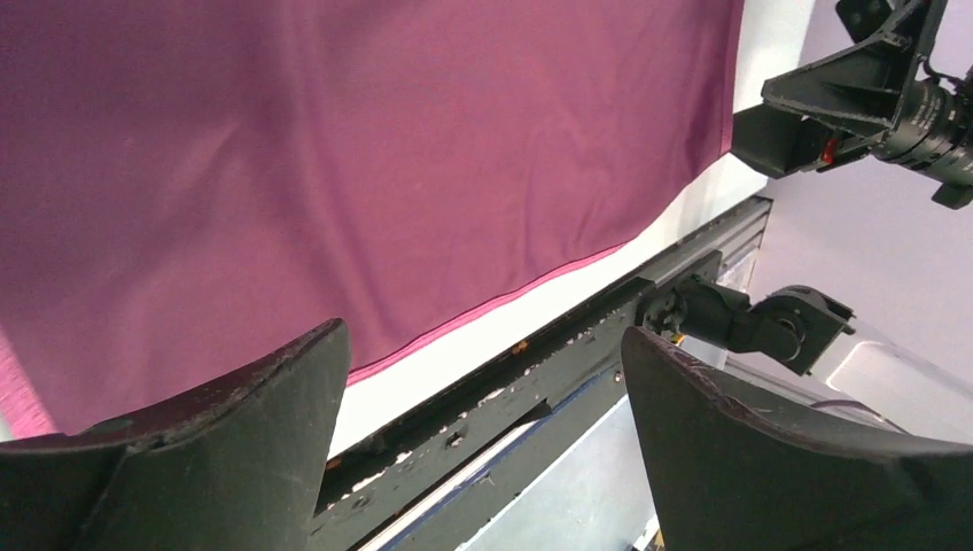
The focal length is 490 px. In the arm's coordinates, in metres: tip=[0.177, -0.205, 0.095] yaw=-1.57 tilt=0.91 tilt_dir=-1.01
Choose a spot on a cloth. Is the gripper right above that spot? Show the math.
Cloth: pixel (292, 163)
Where the gripper would land: (327, 258)
Gap right in the image ≈ -0.009 m
Gap up in the image ≈ 0.040 m
Image right, in the arm's axes = (cos(yaw), sin(yaw)) = (cos(-1.57), sin(-1.57)) = (0.001, -1.000)
Image up, in the arm's axes = (-sin(yaw), cos(yaw)) = (1.000, 0.001)
Move = gap right · image right + gap up · image up = -0.009 · (0.001, -1.000) + 0.040 · (1.000, 0.001) = (0.040, 0.009) m
Target = tip + move = (0.177, -0.205) + (0.040, 0.009) = (0.217, -0.196) m
Length of the move = √(0.040² + 0.009²) = 0.041 m
Lined up (within 0.02 m)? 0.041 ≥ 0.02, so no
